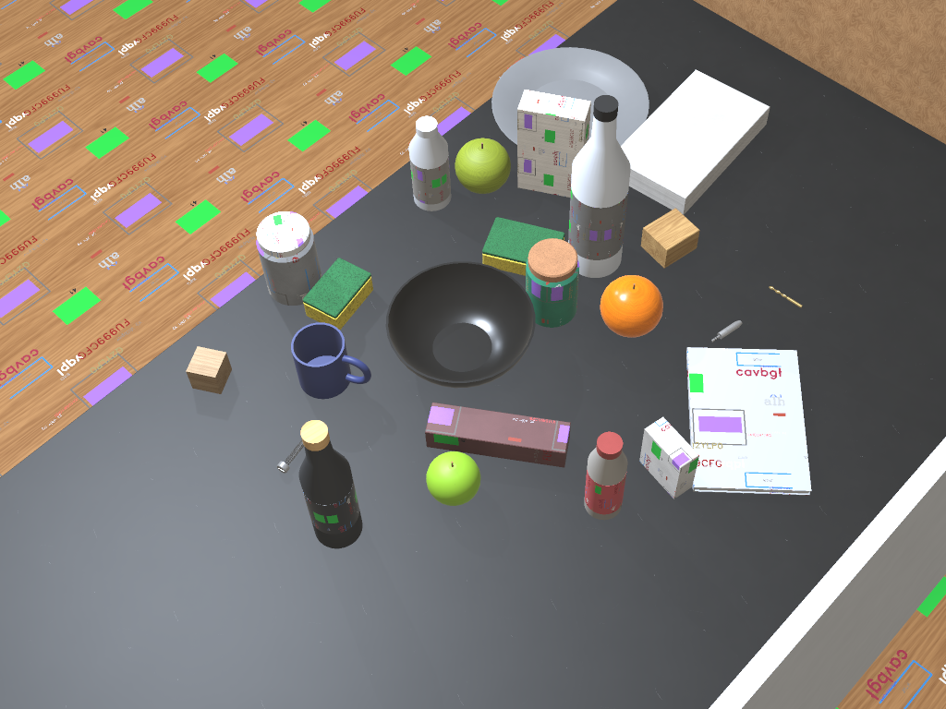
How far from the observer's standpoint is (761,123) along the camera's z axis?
6.399 feet

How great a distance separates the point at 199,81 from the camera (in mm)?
3094

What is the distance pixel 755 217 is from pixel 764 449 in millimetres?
392

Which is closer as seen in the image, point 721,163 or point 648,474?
point 648,474

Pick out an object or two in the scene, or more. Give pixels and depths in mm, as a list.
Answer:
- book (747, 421): 1668 mm
- jar (287, 257): 1720 mm

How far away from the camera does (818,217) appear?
6.131 ft

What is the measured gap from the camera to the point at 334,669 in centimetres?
151.0

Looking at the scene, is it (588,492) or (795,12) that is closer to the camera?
(588,492)

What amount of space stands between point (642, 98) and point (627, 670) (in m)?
0.901

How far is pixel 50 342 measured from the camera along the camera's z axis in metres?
2.679

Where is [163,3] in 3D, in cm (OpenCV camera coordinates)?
(-77.6, -88.0, 325.5)

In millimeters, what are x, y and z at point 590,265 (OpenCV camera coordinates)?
(163, -123, 1797)

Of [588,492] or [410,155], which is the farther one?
[410,155]

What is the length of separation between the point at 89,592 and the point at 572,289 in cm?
71.7

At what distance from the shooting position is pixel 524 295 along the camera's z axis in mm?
1729

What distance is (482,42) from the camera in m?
3.142

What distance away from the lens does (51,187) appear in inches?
114.88

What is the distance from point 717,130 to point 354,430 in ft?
2.321
